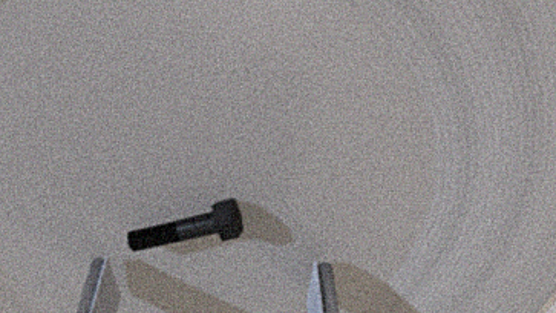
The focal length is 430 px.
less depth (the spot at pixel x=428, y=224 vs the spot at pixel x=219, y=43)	The spot at pixel x=219, y=43.
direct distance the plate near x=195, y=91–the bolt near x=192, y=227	0.035 meters.
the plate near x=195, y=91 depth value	0.093 meters.
